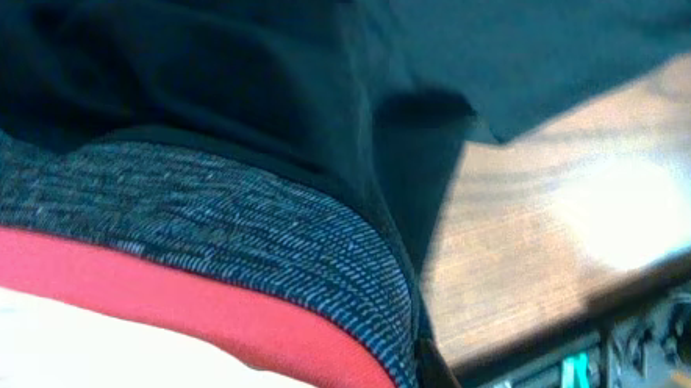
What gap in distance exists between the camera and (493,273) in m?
0.339

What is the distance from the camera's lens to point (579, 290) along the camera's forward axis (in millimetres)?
378

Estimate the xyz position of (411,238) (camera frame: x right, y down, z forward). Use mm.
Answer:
(41, 27, 307)

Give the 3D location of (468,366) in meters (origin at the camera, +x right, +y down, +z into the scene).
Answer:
(0.086, 0.120, 0.348)

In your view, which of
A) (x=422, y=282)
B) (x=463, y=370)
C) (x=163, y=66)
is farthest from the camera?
(x=463, y=370)

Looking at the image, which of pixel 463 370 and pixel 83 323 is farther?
pixel 463 370

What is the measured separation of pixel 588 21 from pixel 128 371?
0.347 metres

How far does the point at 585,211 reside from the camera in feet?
1.195

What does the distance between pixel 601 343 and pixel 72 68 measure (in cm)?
38.0

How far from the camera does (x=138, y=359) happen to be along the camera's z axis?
0.847ft

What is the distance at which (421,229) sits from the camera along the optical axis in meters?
0.308

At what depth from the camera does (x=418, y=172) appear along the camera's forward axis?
30.0cm

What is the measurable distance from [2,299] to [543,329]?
33.1cm

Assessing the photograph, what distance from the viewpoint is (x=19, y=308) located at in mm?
234

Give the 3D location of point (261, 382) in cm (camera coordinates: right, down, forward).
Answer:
(-4.5, 10.4, 28.7)

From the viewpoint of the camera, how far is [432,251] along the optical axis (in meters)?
0.315

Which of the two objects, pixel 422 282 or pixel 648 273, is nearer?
pixel 422 282

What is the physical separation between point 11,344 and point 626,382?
402mm

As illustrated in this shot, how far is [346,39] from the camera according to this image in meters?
0.267

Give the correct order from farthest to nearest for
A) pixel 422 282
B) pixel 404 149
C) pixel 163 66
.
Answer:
1. pixel 422 282
2. pixel 404 149
3. pixel 163 66

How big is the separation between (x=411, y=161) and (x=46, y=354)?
20.4 cm

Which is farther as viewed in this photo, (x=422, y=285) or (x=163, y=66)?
(x=422, y=285)

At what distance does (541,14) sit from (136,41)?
0.782 ft
